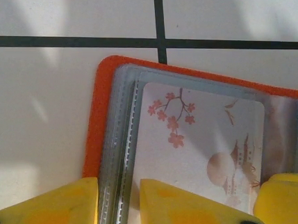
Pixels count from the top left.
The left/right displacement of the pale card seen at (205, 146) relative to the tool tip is 34 mm to the right.
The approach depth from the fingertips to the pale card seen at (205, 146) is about 16 mm.
